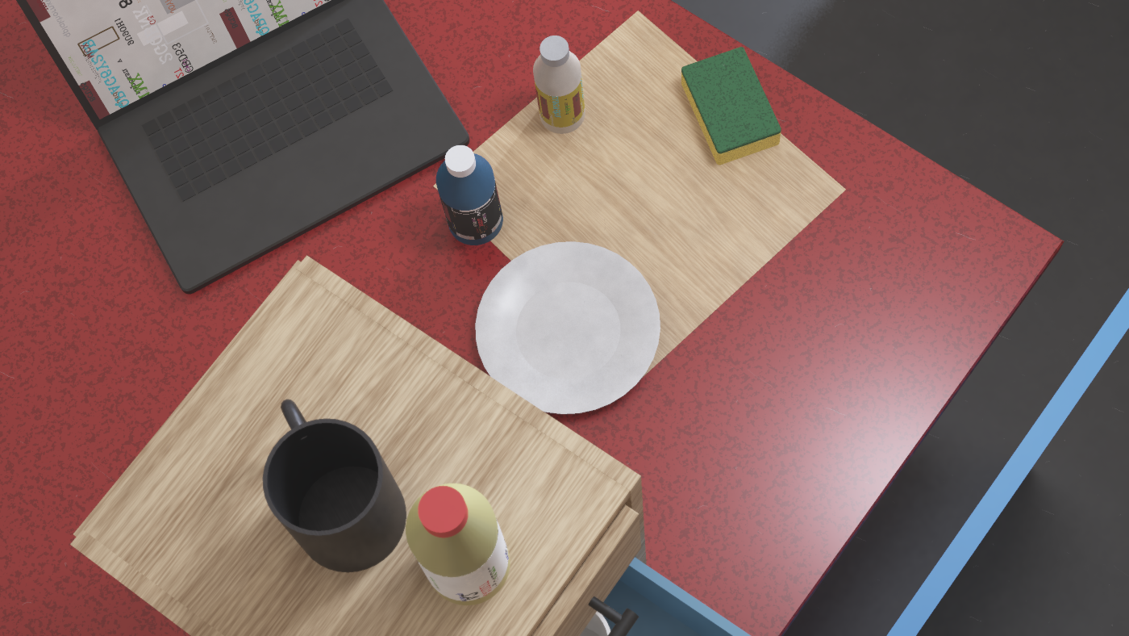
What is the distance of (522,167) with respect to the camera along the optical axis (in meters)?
1.818

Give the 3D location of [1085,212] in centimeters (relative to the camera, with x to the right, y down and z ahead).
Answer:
(77.8, -15.7, 246.0)

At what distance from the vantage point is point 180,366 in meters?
1.754

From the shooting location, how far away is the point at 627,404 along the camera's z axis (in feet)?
5.603

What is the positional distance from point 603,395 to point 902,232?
369 mm

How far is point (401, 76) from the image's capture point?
1857mm

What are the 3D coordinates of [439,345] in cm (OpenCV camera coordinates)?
(-9.2, 2.0, 122.0)

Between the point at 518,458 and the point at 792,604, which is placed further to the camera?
the point at 792,604

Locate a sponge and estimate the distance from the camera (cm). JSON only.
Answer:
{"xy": [731, 106], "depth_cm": 179.3}

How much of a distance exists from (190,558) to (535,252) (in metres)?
0.678

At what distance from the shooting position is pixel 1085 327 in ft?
7.851

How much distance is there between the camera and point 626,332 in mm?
1730

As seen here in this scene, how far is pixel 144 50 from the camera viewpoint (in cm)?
182.0

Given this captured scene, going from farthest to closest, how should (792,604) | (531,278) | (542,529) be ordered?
1. (531,278)
2. (792,604)
3. (542,529)

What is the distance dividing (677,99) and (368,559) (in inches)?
33.38

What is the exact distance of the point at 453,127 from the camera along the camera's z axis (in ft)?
5.998

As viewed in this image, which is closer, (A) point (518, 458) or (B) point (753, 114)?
(A) point (518, 458)

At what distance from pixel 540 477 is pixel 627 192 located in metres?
0.675

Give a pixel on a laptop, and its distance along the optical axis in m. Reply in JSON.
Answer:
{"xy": [247, 115], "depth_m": 1.849}
